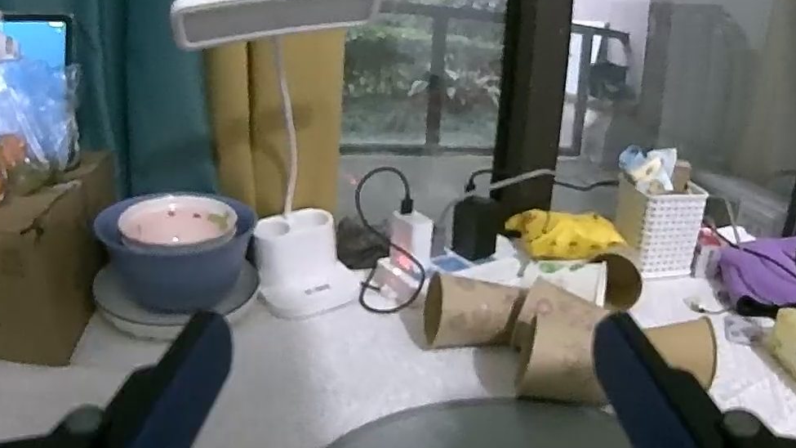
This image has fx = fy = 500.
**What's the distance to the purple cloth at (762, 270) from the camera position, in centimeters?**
52.8 cm

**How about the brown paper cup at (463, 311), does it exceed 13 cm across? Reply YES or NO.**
NO

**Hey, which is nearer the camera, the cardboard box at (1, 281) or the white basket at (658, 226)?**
The cardboard box

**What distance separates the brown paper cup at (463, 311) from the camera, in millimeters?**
427 mm

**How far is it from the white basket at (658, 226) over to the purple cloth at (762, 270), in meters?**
0.167 m

